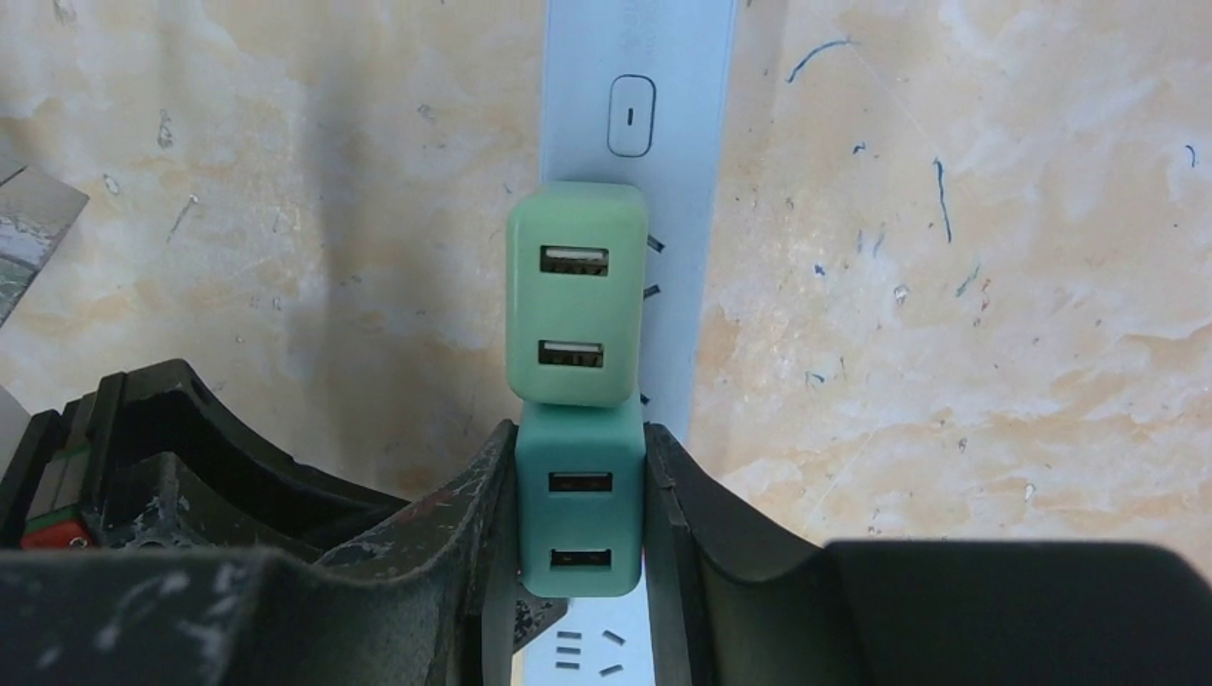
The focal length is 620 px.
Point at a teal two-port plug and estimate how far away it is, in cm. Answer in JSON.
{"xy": [578, 449], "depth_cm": 12.1}
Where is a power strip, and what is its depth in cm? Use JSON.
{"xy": [638, 53], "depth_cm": 14.2}
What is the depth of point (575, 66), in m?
0.14
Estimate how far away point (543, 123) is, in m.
0.15
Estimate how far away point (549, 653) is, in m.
0.20
